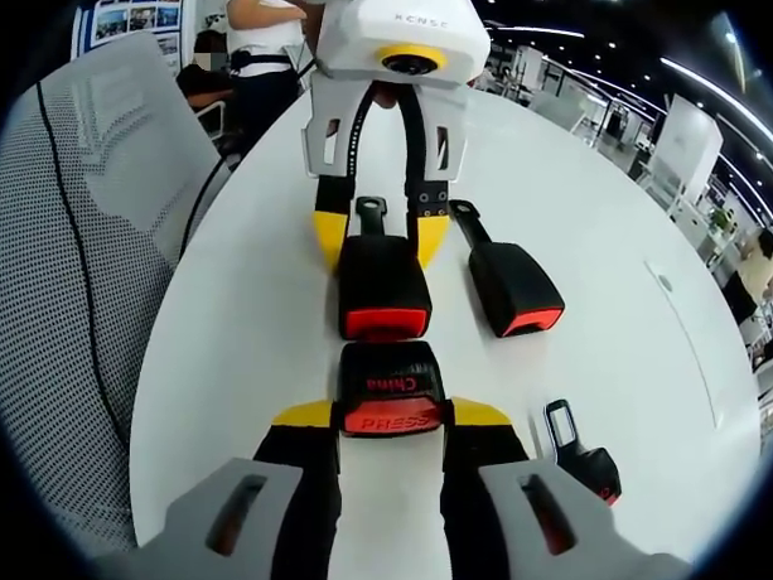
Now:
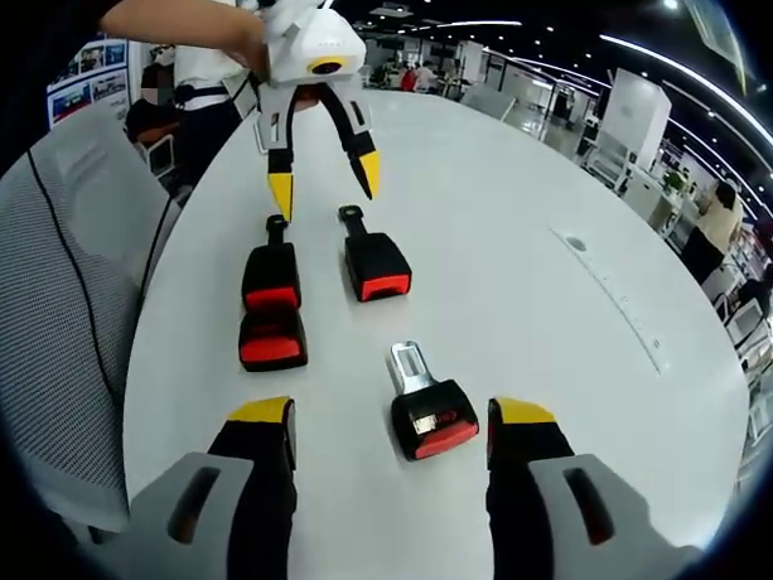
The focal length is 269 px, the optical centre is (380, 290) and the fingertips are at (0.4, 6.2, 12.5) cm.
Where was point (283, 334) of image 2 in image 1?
[422, 391]
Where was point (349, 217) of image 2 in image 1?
[463, 215]
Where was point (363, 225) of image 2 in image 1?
[483, 228]
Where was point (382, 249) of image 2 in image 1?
[527, 268]
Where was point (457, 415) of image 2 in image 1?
[610, 490]
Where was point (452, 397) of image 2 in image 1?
[604, 470]
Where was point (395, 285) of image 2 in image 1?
[542, 320]
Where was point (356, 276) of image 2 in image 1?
[501, 303]
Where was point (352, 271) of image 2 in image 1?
[487, 293]
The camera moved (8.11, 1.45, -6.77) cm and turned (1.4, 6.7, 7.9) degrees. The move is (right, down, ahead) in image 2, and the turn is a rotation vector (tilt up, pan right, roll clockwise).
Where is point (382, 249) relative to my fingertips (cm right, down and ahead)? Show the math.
Match in image 1: (527, 268)
Lens distortion: too large to triangulate
Estimated depth ≈ 25.2 cm
Right of the camera = (x − centre x) × depth / focal length = (382 − 380) × 25.2 / 269 = 0.2 cm
Down from the camera = (y − centre y) × depth / focal length = (249 − 290) × 25.2 / 269 = -3.8 cm
From the fingertips = (right, down, depth) − fingertips = (0.2, -3.8, 25.2) − (0.4, 6.2, 12.5) = (-0.2, -10.0, 12.7) cm
Would the fingertips close on that exact spot? no
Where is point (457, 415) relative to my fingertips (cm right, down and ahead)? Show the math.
Match in image 1: (610, 490)
Lens distortion: too large to triangulate
Estimated depth ≈ 15.1 cm
Right of the camera ≈ 4.8 cm
Down from the camera ≈ 7.8 cm
From the fingertips = (right, down, depth) − fingertips = (4.8, 7.8, 15.1) − (0.4, 6.2, 12.5) = (4.4, 1.6, 2.6) cm
Would the fingertips close on that exact spot? no
